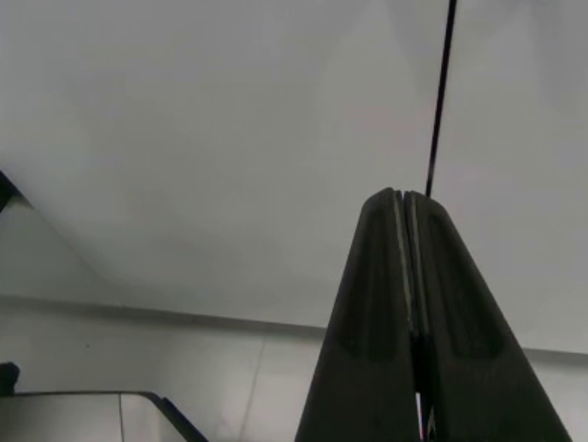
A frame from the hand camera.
Depth reading at the surface at column 271, row 18? (in cm) Roughly is fine. Number only.
Answer: 29
I want to know how far the surface at column 59, row 52 is from the camera. (in cm) Roughly is fine. Number only.
Answer: 34
From where the camera sits, does the surface at column 236, row 123 lie nearer than the surface at column 362, row 53?
Answer: no
Tell which is farther away: the surface at column 463, row 96 or the surface at column 3, row 283.
Answer: surface at column 3, row 283
Say the depth of the surface at column 262, row 32. (in cm) Roughly is fine. Number only.
Answer: 30
Measure the surface at column 262, row 32 to the surface at column 59, row 52, straight line. (in cm) Roughly is fine. Number only.
Answer: 14
Calculate the distance from the surface at column 271, row 18 to the surface at column 3, row 283. (in cm) Roughly is fine. Number only.
Answer: 57
how far the surface at column 236, row 123 from the surface at column 362, row 53
(in cm) Roughly is fine. Number only.
Answer: 11
